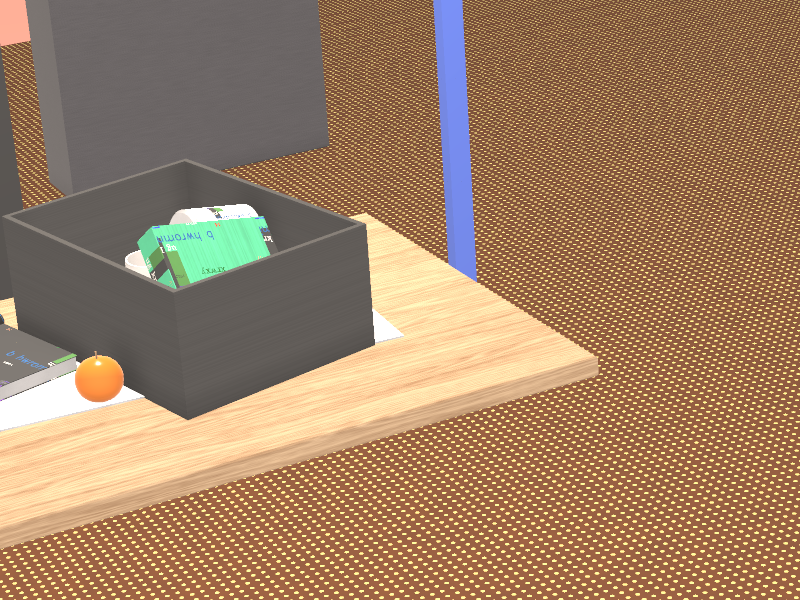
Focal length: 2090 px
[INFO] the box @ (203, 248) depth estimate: 2.66 m
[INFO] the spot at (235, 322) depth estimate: 2.57 m
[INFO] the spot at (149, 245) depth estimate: 2.63 m
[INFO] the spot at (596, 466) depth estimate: 4.11 m
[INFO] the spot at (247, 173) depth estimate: 5.86 m
